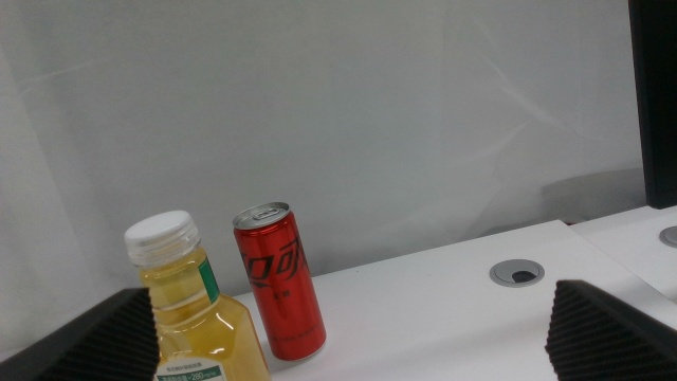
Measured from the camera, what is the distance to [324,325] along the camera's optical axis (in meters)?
0.512

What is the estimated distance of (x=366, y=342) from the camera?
0.472 m

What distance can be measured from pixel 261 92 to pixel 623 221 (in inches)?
19.52

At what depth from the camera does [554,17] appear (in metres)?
0.603

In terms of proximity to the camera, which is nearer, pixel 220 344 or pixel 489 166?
pixel 220 344

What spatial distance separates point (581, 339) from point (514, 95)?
57.4 cm

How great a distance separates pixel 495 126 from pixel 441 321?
0.286 meters

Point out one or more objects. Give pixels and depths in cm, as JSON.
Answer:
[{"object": "can", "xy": [280, 279], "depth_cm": 43.0}, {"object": "yellow bottle", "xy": [198, 319], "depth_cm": 29.0}]

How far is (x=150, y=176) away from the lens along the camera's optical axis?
58.1cm

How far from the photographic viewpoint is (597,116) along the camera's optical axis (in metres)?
0.655

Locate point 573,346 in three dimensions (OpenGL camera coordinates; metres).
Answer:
(0.055, -0.035, -0.108)

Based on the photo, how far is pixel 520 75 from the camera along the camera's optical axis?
2.029ft

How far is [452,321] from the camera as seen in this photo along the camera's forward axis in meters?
0.476

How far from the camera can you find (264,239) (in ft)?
1.368

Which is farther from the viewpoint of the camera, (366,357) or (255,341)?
(366,357)

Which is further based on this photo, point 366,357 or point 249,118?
point 249,118

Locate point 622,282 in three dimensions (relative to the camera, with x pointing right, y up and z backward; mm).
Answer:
(289, -88, -477)

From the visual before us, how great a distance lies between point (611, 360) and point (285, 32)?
0.514 m
